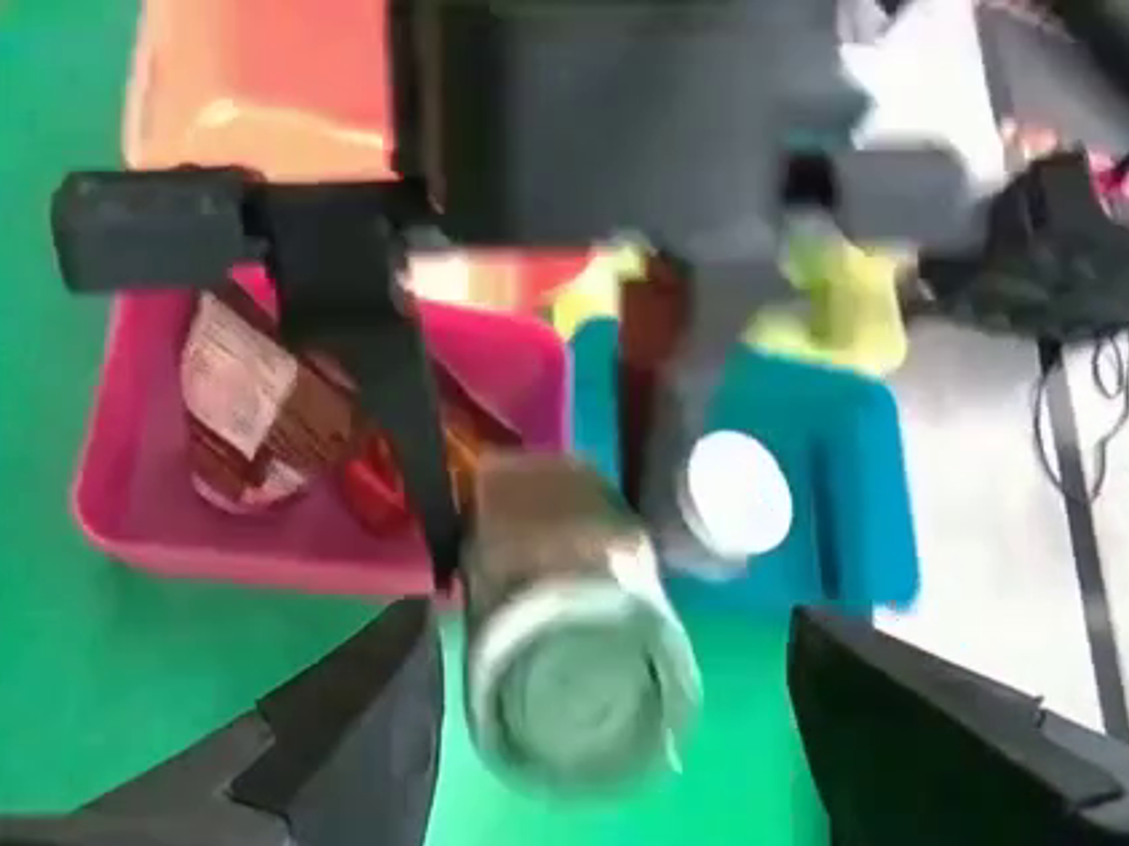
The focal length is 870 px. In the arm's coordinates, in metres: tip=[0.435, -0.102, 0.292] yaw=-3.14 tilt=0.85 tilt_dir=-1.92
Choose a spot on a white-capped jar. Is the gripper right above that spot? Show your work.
White-capped jar: at (739, 493)
Going straight down, the gripper lands at: (506, 700)
Error right in the picture ≈ 0.136 m
Error up in the picture ≈ 0.112 m
Picture right, in the arm's axes = (cos(yaw), sin(yaw)) = (cos(-3.14), sin(-3.14)) = (-1.000, -0.002)
Picture up, in the arm's axes = (-sin(yaw), cos(yaw)) = (0.002, -1.000)
Move = error right · picture right + error up · picture up = 0.136 · (-1.000, -0.002) + 0.112 · (0.002, -1.000) = (-0.136, -0.112) m
New position = tip + move = (0.435, -0.102) + (-0.136, -0.112) = (0.299, -0.214) m
Distance to move = √((-0.136)² + (-0.112)²) = 0.176 m
Lined up (within 0.02 m)? 0.176 ≥ 0.02, so no
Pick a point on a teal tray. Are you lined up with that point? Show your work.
Teal tray: at (870, 510)
Going straight down, the gripper lands at: (506, 700)
Error right in the picture ≈ 0.264 m
Error up in the picture ≈ 0.152 m
Picture right, in the arm's axes = (cos(yaw), sin(yaw)) = (cos(-3.14), sin(-3.14)) = (-1.000, -0.002)
Picture up, in the arm's axes = (-sin(yaw), cos(yaw)) = (0.002, -1.000)
Move = error right · picture right + error up · picture up = 0.264 · (-1.000, -0.002) + 0.152 · (0.002, -1.000) = (-0.264, -0.153) m
New position = tip + move = (0.435, -0.102) + (-0.264, -0.153) = (0.171, -0.255) m
Distance to move = √((-0.264)² + (-0.153)²) = 0.305 m
Lined up (within 0.02 m)? 0.305 ≥ 0.02, so no
